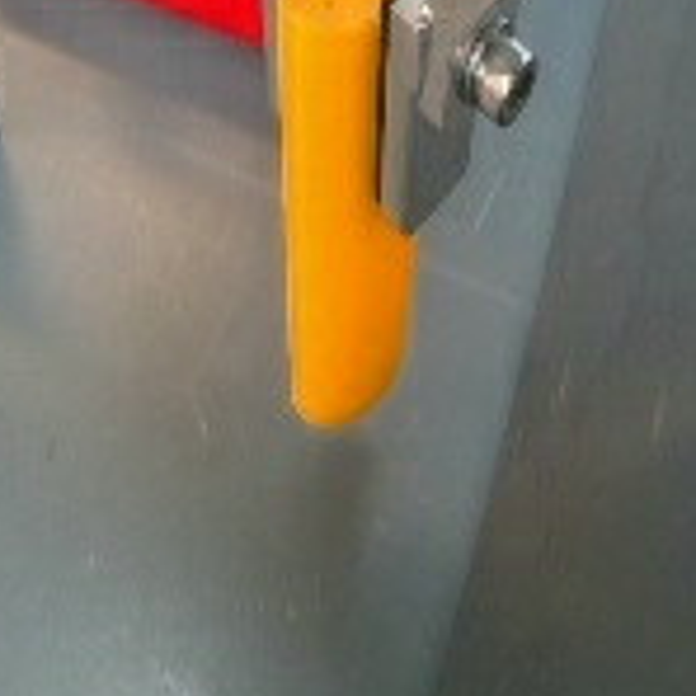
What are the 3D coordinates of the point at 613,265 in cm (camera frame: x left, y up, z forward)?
(-8.4, 2.0, 23.4)

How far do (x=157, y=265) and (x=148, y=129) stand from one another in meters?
0.051

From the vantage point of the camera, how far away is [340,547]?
222mm

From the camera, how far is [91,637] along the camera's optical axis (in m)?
0.207

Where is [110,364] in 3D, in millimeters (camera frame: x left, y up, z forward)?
(78, -4, 241)

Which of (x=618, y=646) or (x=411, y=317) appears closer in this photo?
(x=618, y=646)

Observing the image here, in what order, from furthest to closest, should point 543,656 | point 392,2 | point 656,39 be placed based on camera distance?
point 656,39 → point 543,656 → point 392,2

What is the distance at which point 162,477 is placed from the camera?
0.745ft

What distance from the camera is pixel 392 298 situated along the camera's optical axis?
177mm

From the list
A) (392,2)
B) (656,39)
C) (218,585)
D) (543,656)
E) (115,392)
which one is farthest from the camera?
(656,39)

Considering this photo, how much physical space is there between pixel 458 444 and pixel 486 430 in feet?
0.034

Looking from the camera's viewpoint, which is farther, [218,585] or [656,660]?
[218,585]

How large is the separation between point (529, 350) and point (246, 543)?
0.101 metres

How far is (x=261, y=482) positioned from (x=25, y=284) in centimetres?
10.0

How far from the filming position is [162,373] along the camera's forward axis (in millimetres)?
241

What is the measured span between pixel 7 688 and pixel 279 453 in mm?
89

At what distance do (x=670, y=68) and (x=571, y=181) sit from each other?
0.046 m

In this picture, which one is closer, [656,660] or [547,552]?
[656,660]

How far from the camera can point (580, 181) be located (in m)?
0.271

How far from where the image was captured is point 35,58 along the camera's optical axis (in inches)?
11.59

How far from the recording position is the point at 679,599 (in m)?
0.165

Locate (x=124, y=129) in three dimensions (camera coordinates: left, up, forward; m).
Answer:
(0.088, 0.065, 0.282)

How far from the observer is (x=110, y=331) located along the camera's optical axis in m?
0.246
